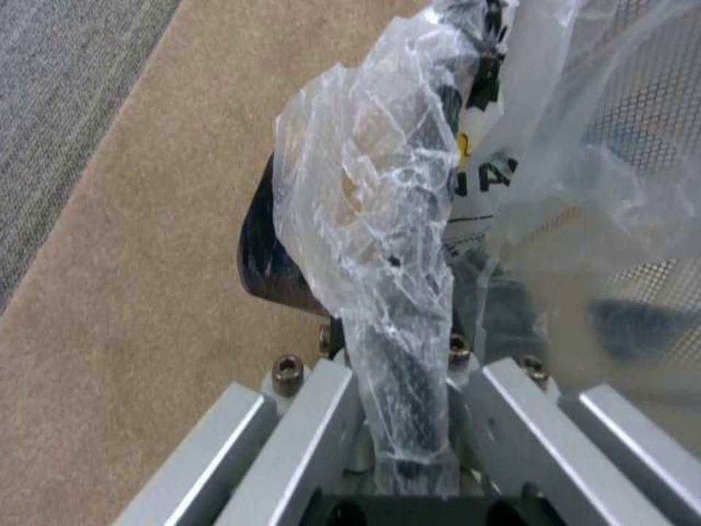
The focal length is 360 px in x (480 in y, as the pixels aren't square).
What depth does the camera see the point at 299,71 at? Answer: 514 mm
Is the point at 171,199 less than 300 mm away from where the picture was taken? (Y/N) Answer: N
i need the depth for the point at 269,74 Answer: 503 mm
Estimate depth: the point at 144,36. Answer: 485 mm
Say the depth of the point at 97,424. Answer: 354 mm
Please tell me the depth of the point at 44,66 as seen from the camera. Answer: 446 mm
